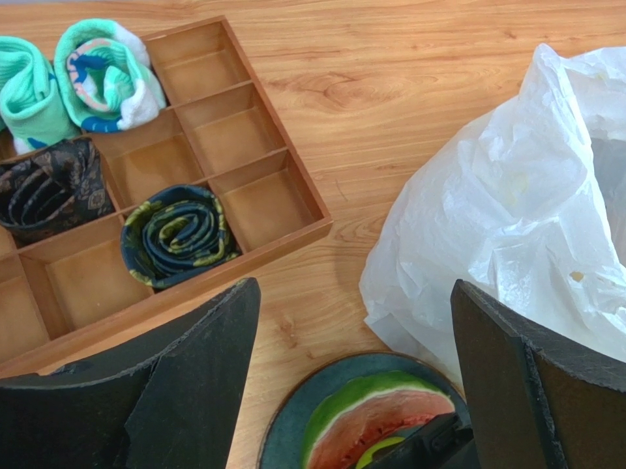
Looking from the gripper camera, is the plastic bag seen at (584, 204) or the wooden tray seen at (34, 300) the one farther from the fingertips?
the wooden tray

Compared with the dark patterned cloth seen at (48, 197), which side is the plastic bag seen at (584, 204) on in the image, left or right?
right

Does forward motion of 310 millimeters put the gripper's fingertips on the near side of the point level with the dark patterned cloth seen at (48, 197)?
no

